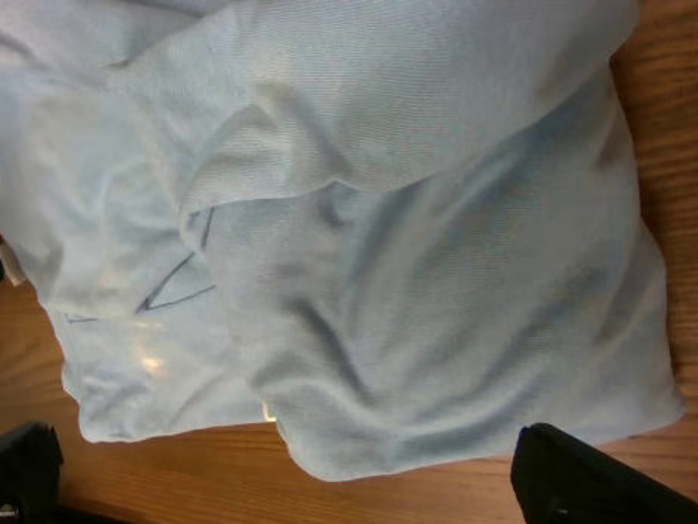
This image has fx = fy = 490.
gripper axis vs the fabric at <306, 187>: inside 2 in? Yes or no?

yes

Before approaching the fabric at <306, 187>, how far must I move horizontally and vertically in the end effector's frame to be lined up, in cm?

0.7 cm right and 2.6 cm up

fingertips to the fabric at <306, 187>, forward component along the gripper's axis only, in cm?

roughly 9.6 cm

